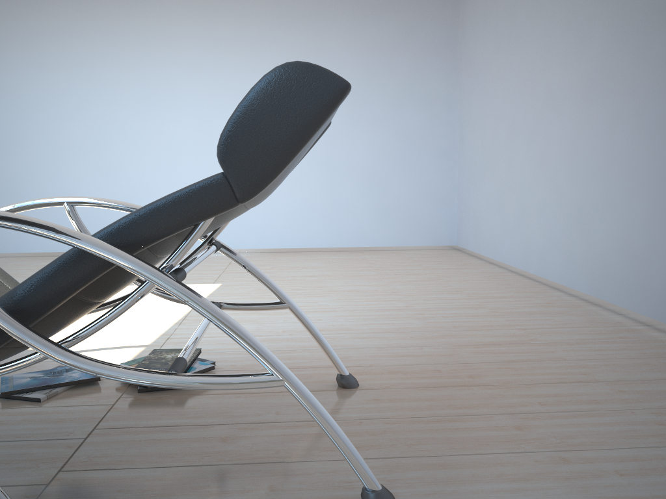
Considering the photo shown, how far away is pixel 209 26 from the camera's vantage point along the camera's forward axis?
5.75 meters

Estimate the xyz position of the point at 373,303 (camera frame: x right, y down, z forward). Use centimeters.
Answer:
(24, 32, 341)

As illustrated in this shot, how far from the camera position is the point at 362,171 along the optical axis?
601 cm

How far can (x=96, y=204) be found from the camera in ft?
6.17

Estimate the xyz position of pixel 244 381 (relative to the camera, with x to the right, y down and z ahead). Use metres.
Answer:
(-0.18, 0.27, 1.20)

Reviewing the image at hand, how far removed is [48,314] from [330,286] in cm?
277

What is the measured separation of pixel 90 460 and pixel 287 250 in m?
4.60

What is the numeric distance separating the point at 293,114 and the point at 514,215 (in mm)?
3674

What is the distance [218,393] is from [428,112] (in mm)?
4672

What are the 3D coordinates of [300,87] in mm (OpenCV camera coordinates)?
(-66, -327, 1162)

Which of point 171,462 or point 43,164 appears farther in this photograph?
point 43,164

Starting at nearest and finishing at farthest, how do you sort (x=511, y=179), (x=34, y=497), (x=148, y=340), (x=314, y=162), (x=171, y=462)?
(x=34, y=497) < (x=171, y=462) < (x=148, y=340) < (x=511, y=179) < (x=314, y=162)

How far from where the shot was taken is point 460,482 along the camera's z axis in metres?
1.36

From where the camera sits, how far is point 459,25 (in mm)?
5909

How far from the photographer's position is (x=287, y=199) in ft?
19.7

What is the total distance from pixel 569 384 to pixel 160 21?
207 inches

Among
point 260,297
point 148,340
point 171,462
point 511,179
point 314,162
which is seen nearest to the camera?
point 171,462

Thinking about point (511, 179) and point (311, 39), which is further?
point (311, 39)

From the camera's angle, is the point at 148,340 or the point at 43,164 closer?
the point at 148,340

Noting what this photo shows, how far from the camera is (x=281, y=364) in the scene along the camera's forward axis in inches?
47.5

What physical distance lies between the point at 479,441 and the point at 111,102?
5335mm

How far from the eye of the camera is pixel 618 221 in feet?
10.1

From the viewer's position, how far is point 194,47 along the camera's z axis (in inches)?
227
